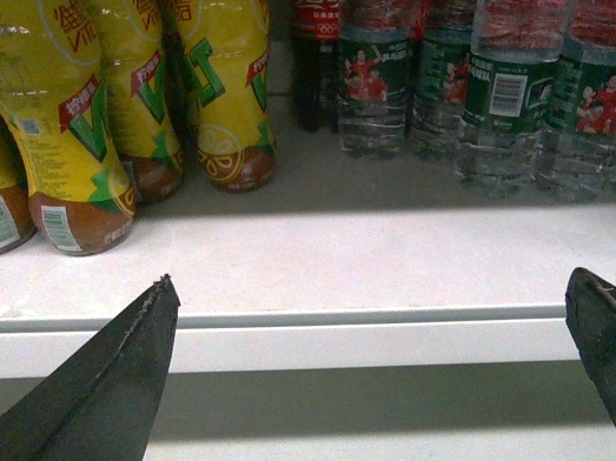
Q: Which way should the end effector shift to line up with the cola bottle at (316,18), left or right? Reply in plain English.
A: That's left.
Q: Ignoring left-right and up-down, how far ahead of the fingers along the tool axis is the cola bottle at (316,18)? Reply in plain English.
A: 397 millimetres from the fingertips.
